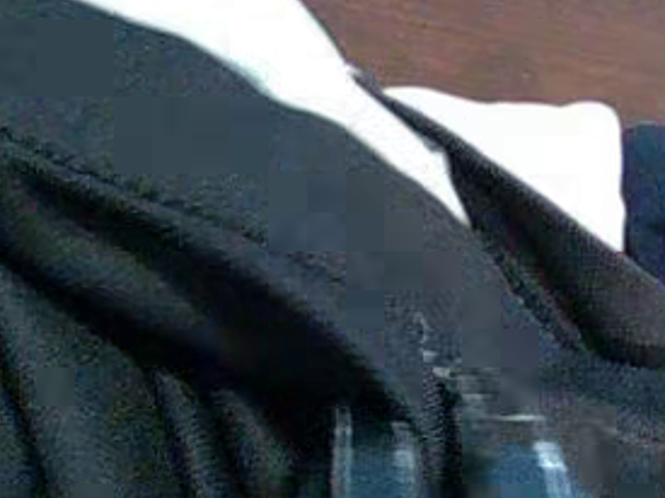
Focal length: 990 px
Q1. Find the distance between the spot at pixel (182, 259) and the camera.
(A) 18.6cm
(B) 27.1cm
(C) 12.8cm
(D) 8.8cm
A1. (D) 8.8cm

Q2. From the camera, how far is the spot at pixel (73, 216)?
(A) 15.6cm
(B) 48.0cm
(C) 27.4cm
(D) 8.9cm
A2. (D) 8.9cm

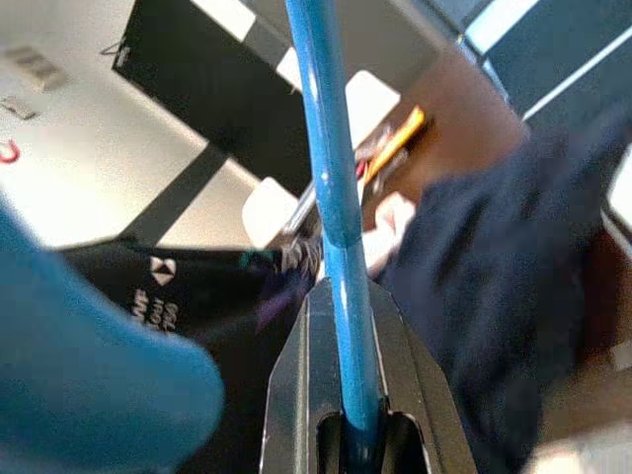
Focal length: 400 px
Q3. Find the distance between the spot at pixel (434, 442) and the camera.
(A) 6.1cm
(B) 3.4cm
A3. (A) 6.1cm

Q4. From the camera, how far is the spot at pixel (369, 166)?
(A) 55.2cm
(B) 27.8cm
A4. (A) 55.2cm

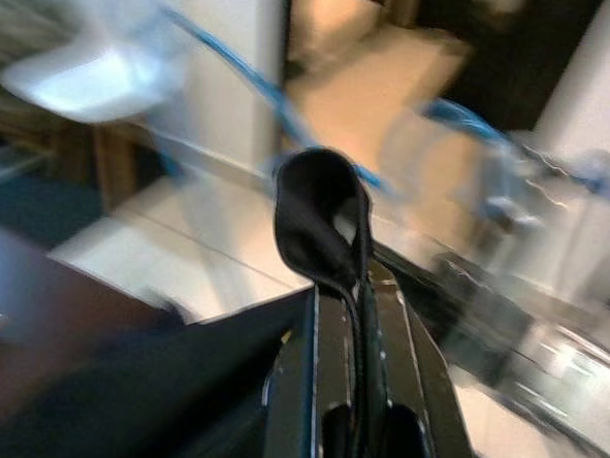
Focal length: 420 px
Q5. Find the distance between the spot at pixel (114, 304) and the camera.
(A) 3.9cm
(B) 8.3cm
(C) 18.1cm
(D) 39.1cm
A5. (D) 39.1cm

Q6. From the camera, how far is the spot at pixel (4, 297)?
(A) 38.0cm
(B) 17.5cm
A6. (A) 38.0cm

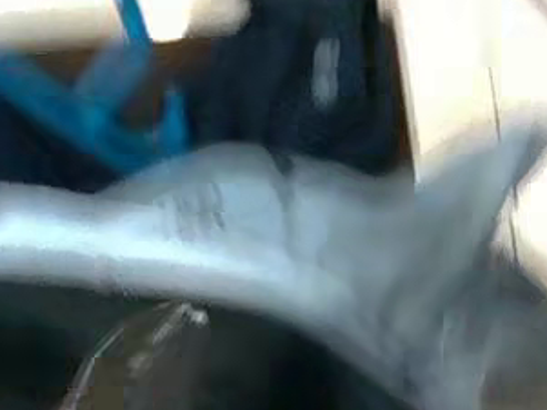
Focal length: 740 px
Q7. Find the distance between the spot at pixel (328, 33) and the camera.
(A) 39.5cm
(B) 57.0cm
(C) 27.4cm
(D) 19.0cm
A7. (C) 27.4cm

Q8. From the camera, how far is the spot at pixel (315, 53)?
(A) 49.3cm
(B) 27.1cm
(C) 89.3cm
(D) 15.0cm
A8. (B) 27.1cm

